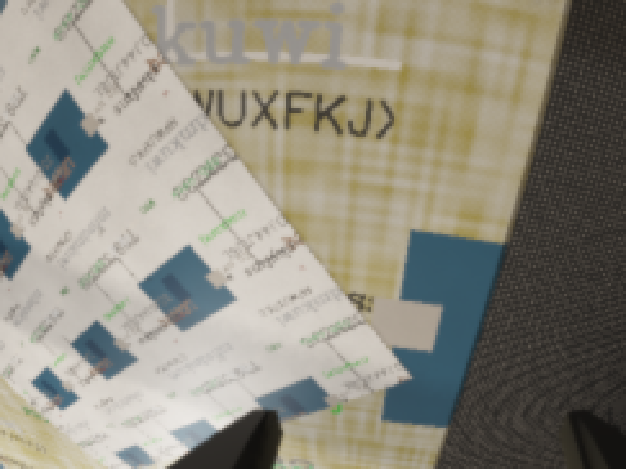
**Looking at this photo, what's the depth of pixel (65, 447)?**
0.235 meters

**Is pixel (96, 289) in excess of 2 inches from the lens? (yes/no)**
yes

